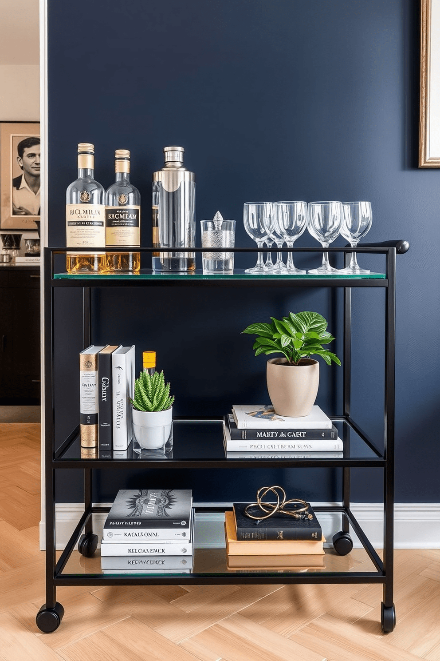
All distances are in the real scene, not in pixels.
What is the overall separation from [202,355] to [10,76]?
3.02 metres

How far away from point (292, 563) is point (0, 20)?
310cm

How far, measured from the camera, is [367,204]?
140cm

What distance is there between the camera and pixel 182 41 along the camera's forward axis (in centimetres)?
165

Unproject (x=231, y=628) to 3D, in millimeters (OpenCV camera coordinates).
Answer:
(28, 736, 1367)

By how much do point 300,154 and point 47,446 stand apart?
1.11 meters

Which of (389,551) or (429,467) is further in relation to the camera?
(429,467)

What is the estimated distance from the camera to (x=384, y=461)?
1.35 meters

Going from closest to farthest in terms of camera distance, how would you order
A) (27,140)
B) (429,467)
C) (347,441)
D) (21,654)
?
(21,654) → (347,441) → (429,467) → (27,140)

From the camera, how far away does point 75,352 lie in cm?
174

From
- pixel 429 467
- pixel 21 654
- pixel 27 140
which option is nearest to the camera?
pixel 21 654

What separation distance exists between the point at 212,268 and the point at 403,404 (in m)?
0.79

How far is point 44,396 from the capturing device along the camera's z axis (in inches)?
55.1

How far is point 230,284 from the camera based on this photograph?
1308 mm

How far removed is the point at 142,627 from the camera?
1370 mm

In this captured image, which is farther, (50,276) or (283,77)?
(283,77)

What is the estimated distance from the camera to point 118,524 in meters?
1.42

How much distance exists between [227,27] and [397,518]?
161cm

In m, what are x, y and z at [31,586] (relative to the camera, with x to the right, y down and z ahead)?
(-0.53, 0.72, 1.55)

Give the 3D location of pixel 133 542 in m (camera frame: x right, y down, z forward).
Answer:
(-0.22, 0.53, 1.40)

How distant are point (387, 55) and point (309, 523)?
1.38 metres

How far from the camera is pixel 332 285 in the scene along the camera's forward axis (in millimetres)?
1306

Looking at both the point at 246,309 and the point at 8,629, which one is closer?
the point at 8,629
